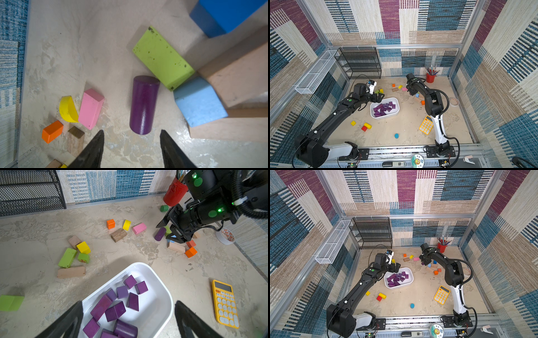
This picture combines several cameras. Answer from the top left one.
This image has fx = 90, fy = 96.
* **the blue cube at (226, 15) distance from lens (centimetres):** 6.2
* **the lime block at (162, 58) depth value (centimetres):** 9.4
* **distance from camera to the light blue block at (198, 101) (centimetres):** 8.0
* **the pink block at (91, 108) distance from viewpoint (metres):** 0.148
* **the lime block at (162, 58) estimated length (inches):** 2.3
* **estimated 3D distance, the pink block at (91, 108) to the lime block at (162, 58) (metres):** 0.124
